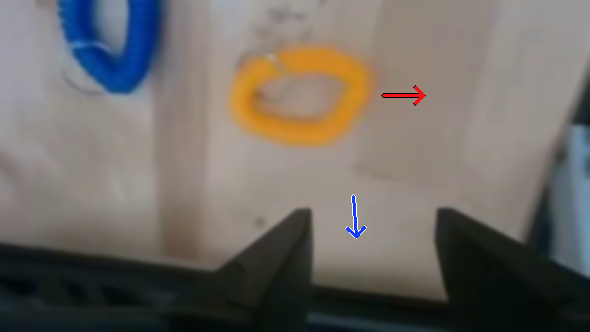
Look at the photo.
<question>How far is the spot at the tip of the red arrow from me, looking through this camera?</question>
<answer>16.8 centimeters.</answer>
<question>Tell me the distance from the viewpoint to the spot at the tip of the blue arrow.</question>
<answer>20.6 centimeters.</answer>
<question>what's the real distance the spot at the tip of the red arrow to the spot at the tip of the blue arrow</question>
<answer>8.1 centimeters.</answer>
